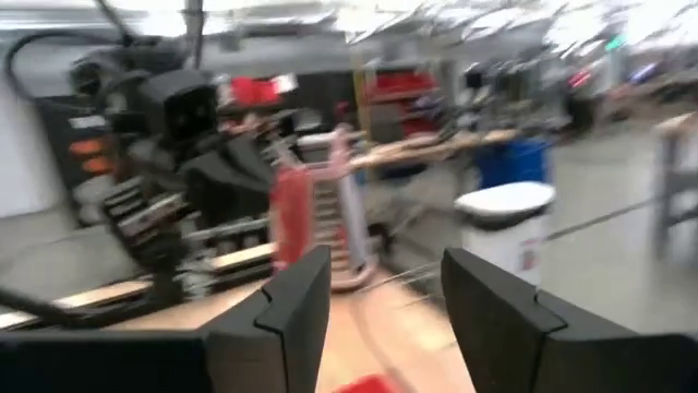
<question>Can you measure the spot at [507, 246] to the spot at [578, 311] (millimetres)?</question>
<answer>1778 millimetres</answer>
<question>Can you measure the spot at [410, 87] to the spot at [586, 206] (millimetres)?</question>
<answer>2144 millimetres</answer>
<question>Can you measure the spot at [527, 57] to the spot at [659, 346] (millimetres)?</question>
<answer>5391 millimetres</answer>
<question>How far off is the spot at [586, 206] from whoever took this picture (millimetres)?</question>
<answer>3097 millimetres</answer>
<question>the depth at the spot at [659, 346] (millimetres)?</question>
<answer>39 millimetres</answer>
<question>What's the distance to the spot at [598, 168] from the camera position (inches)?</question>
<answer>164.3 inches</answer>
